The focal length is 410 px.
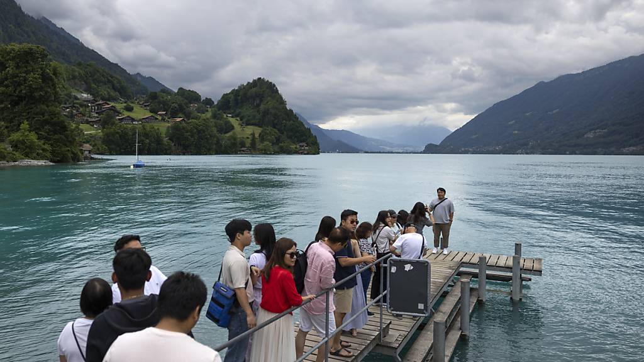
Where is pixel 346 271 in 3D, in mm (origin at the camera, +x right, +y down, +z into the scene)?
(408, 1532, 6926)

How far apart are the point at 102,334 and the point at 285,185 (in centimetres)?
5395

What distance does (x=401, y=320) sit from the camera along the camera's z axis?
28.7 ft

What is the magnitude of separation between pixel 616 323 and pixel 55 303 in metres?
16.5

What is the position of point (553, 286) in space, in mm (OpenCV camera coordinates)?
(8859, 4038, 15750)

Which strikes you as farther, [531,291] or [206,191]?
[206,191]

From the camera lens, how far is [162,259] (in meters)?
17.4

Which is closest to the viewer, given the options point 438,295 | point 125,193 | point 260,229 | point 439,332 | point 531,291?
point 260,229

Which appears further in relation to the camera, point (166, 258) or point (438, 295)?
point (166, 258)

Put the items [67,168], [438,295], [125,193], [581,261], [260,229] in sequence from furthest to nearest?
[67,168] > [125,193] > [581,261] > [438,295] > [260,229]

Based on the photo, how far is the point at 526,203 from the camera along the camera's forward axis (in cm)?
4231

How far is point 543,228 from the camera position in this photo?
92.9 ft

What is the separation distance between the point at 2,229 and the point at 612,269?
1204 inches

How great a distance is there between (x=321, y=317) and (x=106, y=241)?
17604 millimetres

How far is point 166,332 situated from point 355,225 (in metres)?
5.44

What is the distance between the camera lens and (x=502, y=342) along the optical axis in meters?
10.9

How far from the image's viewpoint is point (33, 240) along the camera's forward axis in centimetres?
2033

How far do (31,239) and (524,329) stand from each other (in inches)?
876

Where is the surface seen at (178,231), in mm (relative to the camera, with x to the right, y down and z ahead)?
(-8167, 2890, 23453)

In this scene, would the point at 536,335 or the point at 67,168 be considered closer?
the point at 536,335

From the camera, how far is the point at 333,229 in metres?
6.37

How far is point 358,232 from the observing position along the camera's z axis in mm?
8141

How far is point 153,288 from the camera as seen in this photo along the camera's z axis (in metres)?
5.09
